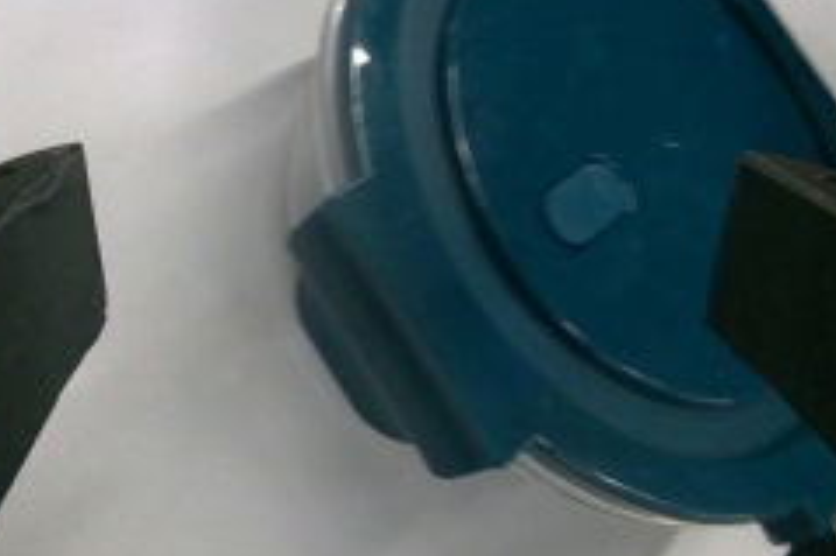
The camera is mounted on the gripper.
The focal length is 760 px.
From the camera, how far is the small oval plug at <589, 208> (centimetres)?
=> 13.9 centimetres
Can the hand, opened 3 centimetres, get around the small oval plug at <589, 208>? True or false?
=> true
